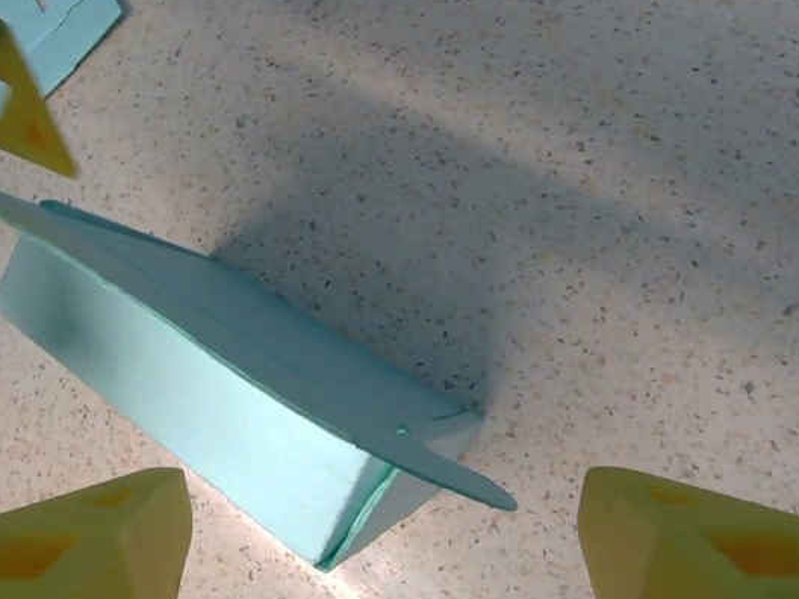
Question: Ignoring left-right and up-down, how far ahead of the fingers along the gripper's pointing direction is the box at x=192, y=378? Answer in inches. Reply in plain English.
Answer: 2.7 inches forward.

Question: Test item: indicate whether the box at x=192, y=378 is located left or right of the gripper. Reply in plain English.
Answer: That's left.

